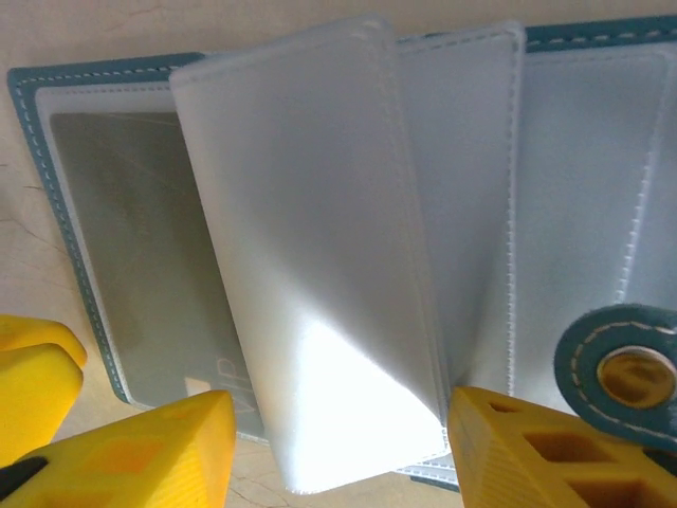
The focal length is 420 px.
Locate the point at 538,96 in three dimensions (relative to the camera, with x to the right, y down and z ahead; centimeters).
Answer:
(3.2, -2.5, 6.5)

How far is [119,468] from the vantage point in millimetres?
70

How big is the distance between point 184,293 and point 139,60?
52 mm

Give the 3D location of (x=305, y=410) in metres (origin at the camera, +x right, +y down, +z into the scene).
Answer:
(-0.006, 0.034, 0.090)

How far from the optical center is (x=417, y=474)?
109mm

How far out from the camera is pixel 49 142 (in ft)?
0.32

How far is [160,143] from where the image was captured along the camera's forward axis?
8.7 centimetres

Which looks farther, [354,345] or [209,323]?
[209,323]

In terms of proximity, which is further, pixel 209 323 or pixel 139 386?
pixel 139 386

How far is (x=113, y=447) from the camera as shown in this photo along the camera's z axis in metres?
0.07

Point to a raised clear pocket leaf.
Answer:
[317,245]

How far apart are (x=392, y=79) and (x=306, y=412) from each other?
68 mm

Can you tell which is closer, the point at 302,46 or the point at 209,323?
the point at 302,46

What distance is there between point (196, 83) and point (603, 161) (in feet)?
0.22

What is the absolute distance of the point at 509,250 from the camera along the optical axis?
7.6 centimetres

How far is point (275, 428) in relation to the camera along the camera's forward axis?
95mm

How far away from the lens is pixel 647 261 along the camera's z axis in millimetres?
67

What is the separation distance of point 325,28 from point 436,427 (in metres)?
0.08
